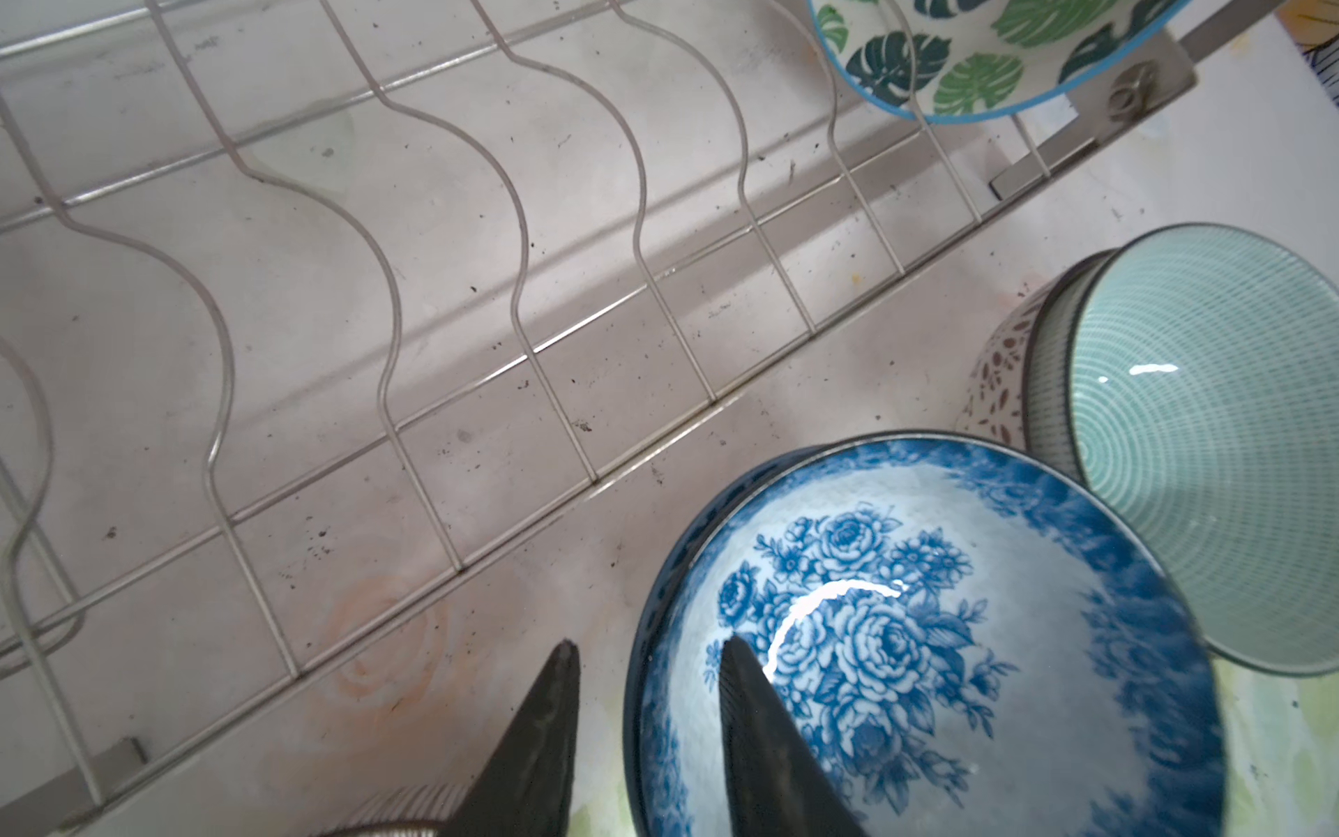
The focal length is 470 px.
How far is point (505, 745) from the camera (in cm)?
6.7
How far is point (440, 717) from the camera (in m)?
0.142
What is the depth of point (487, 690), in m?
0.145
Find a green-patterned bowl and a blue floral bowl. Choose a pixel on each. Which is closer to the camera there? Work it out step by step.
Green-patterned bowl: at (1183, 370), depth ~ 16.2 cm
Blue floral bowl: at (964, 623), depth ~ 13.2 cm
Compare the depths: 13.2 < 16.2
Answer: blue floral bowl
